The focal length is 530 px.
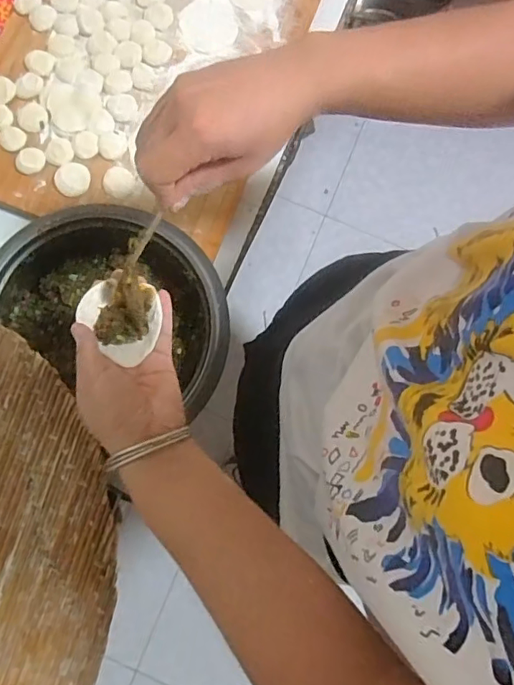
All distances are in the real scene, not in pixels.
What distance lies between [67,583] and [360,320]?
32.0 centimetres

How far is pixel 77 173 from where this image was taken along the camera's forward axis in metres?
0.62

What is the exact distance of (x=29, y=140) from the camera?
0.62 metres

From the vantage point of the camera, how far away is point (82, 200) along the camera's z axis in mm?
623

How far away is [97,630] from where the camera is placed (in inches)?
16.79

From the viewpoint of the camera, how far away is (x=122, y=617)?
4.109 ft

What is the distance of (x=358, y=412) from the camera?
38.9cm

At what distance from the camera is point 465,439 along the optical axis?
0.819 feet

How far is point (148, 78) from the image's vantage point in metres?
0.66

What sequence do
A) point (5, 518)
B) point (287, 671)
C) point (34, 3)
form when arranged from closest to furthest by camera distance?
point (287, 671) < point (5, 518) < point (34, 3)

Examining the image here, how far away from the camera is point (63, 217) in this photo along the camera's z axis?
0.53 m

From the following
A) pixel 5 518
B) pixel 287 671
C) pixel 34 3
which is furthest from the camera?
pixel 34 3

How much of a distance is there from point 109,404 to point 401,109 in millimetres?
280

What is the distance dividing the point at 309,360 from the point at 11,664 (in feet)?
1.12

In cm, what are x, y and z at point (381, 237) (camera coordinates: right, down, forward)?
(33.1, -29.3, 146.2)

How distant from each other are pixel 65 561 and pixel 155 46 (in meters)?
0.62

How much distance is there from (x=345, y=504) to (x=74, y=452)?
0.23 meters

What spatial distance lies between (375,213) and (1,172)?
3.442 ft

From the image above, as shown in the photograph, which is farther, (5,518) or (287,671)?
(5,518)

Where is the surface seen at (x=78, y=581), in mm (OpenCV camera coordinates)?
(-145, 189, 427)

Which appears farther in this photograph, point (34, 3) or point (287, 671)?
point (34, 3)

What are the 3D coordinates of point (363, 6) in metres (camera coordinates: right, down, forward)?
(0.292, -0.943, 1.448)
